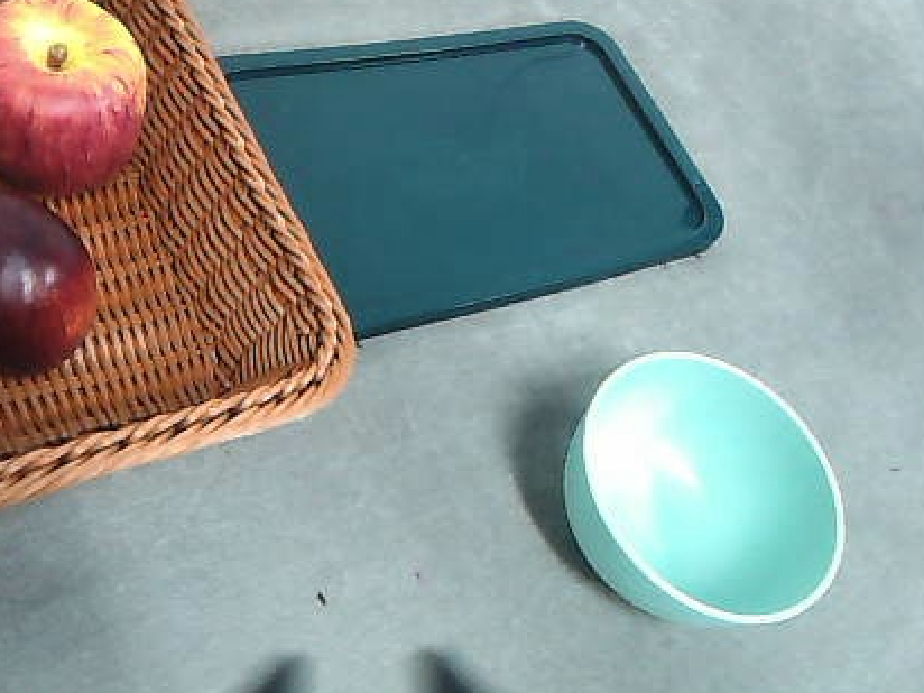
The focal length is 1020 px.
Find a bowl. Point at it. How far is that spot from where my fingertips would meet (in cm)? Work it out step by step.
Where the fingertips would meet: pixel (372, 681), depth: about 12.3 cm
Bowl: pixel (705, 490), depth: about 48.6 cm
Forward = object depth - fingertip depth = 48.6 - 12.3 = 36.3 cm
Right of the fingertips: about 16.1 cm
Down from the fingertips: about -0.4 cm
Total distance = sqrt(forward^2 + right^2 + down^2) = sqrt(36.3^2 + 16.1^2 + (-0.4)^2) = 39.7 cm
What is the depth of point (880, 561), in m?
0.501
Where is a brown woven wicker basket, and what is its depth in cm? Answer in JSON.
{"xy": [263, 279], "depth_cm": 40.2}
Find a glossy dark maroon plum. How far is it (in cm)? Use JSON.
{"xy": [5, 279], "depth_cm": 34.6}
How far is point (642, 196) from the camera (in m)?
0.558
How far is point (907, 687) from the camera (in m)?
0.471
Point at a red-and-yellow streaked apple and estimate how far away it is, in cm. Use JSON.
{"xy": [52, 93], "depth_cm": 37.6}
